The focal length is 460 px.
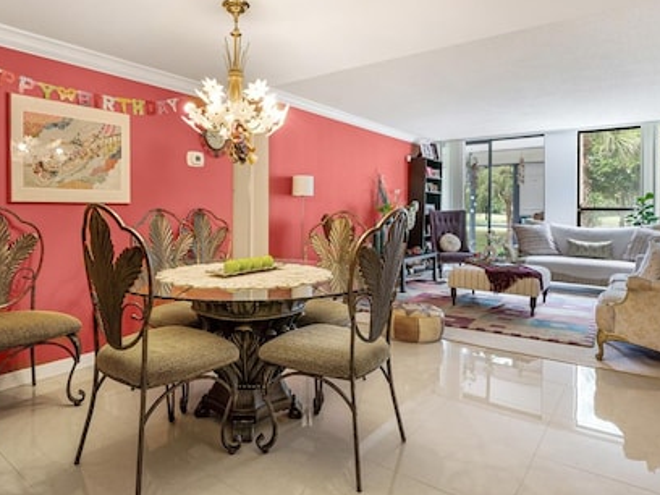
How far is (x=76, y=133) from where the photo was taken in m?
2.97

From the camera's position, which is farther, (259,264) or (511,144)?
(511,144)

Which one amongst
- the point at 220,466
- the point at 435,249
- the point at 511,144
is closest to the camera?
the point at 220,466

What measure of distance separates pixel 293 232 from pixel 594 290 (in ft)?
13.5

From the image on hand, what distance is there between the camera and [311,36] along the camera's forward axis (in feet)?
9.39

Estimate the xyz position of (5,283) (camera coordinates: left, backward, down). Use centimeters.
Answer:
(192, -259, 21)

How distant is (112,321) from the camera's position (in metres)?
1.76

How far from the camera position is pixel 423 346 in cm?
381

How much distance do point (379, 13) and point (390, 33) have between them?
299mm

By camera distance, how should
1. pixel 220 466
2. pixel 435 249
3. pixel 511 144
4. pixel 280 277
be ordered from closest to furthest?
1. pixel 220 466
2. pixel 280 277
3. pixel 435 249
4. pixel 511 144

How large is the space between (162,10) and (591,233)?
6.21 meters

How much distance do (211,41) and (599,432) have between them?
308cm

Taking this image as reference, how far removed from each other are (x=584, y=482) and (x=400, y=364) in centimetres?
148

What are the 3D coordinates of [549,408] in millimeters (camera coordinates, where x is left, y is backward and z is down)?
(-1180, -2696, 870)

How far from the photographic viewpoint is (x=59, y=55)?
113 inches

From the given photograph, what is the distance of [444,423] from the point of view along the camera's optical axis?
2.47 meters

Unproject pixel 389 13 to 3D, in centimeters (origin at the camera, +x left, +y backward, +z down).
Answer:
(-32, -255, -130)

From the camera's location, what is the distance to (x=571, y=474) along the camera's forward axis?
80.1 inches

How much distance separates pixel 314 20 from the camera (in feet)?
8.59

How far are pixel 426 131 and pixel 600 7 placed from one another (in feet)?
16.0

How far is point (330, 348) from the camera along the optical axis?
2.04 metres

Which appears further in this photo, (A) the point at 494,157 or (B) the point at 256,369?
(A) the point at 494,157

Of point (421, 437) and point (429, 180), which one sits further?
point (429, 180)
